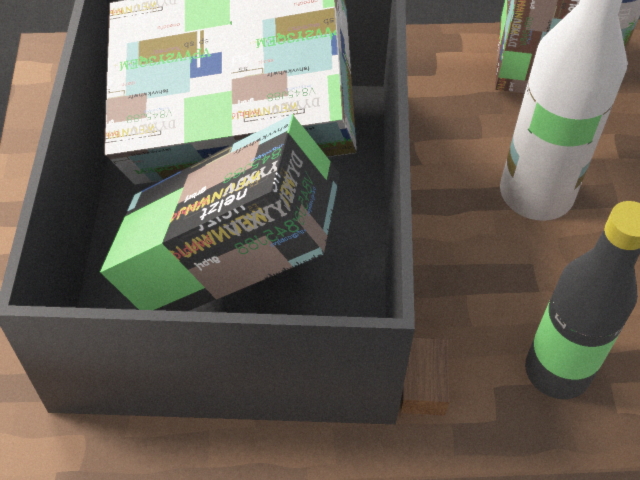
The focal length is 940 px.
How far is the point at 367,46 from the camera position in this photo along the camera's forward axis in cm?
97.9

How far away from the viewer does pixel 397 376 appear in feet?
2.406

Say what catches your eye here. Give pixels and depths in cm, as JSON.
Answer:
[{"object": "bottle", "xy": [587, 309], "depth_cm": 70.9}]

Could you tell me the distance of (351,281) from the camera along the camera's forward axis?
88.8 centimetres

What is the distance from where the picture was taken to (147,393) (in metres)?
0.774

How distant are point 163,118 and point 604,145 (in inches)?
18.64

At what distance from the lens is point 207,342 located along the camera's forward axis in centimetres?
69.7

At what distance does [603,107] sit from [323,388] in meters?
0.337

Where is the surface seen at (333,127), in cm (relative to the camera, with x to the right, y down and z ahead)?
(1.1, -9.1, 76.6)

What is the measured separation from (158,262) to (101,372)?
0.329 ft

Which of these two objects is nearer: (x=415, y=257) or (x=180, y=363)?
(x=180, y=363)

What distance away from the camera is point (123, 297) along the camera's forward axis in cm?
87.5

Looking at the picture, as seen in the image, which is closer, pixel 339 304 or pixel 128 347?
pixel 128 347

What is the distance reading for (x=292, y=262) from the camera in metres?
0.711

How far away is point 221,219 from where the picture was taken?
0.691m

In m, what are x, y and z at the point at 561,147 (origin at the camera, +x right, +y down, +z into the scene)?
(0.216, -0.083, 0.841)

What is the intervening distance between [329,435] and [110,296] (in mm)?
243

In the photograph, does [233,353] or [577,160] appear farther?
[577,160]
